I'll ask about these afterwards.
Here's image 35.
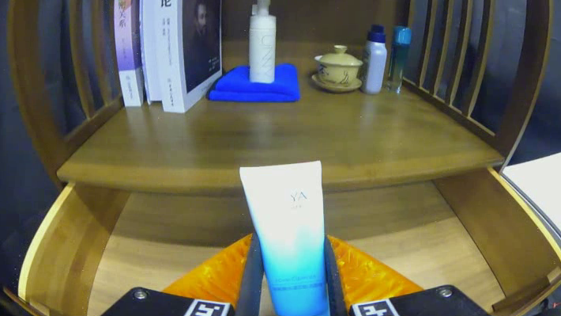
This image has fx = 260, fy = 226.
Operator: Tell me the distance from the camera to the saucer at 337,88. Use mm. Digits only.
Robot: 404
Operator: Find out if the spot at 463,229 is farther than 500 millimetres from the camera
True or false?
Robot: false
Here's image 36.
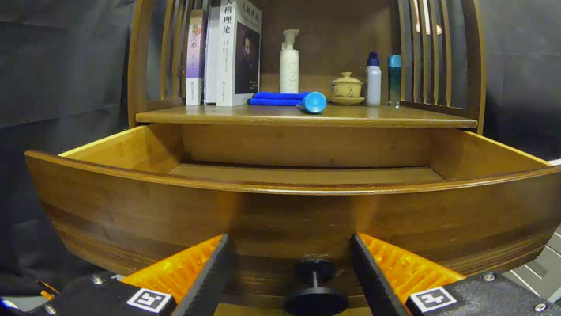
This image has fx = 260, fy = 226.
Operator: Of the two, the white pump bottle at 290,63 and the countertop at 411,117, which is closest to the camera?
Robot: countertop
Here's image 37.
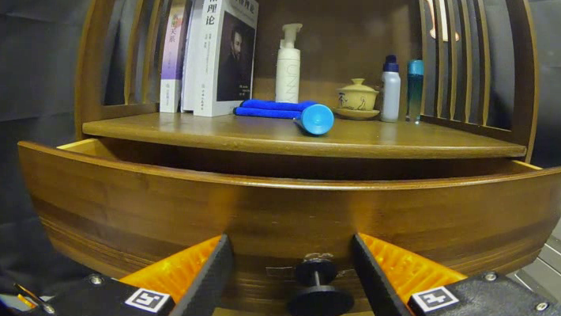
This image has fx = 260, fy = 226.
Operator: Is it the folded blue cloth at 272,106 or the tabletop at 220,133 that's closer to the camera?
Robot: tabletop
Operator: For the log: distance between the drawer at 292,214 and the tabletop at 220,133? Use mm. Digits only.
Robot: 140
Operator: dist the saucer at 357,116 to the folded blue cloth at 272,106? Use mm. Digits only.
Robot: 151
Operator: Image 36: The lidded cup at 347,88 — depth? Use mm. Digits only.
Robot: 532
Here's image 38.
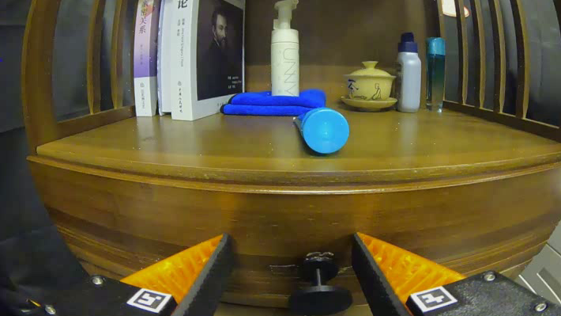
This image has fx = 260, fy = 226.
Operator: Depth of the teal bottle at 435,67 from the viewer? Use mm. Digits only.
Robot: 353
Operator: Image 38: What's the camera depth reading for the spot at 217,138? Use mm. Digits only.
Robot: 222
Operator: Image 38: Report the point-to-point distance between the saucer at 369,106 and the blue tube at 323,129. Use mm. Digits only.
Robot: 223
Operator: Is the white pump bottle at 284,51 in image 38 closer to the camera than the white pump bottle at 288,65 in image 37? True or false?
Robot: true
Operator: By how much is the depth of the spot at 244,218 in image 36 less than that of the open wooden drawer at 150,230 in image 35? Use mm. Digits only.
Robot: 149
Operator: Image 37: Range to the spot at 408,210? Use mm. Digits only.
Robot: 141
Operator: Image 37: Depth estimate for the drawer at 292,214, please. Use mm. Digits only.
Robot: 144
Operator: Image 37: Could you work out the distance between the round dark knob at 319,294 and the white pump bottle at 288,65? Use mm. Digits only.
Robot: 422
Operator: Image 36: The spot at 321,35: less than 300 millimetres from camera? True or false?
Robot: false
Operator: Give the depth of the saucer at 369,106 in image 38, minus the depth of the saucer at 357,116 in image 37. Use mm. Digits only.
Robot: -85
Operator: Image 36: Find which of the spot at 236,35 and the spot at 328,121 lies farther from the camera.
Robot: spot at 236,35
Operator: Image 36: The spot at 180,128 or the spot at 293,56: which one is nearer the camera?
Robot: spot at 180,128
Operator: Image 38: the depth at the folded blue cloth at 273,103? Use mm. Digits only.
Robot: 334
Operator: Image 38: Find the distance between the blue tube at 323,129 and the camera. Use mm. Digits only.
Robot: 164
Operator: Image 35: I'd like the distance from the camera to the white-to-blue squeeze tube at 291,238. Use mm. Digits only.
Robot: 131
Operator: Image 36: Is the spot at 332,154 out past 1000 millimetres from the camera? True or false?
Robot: false
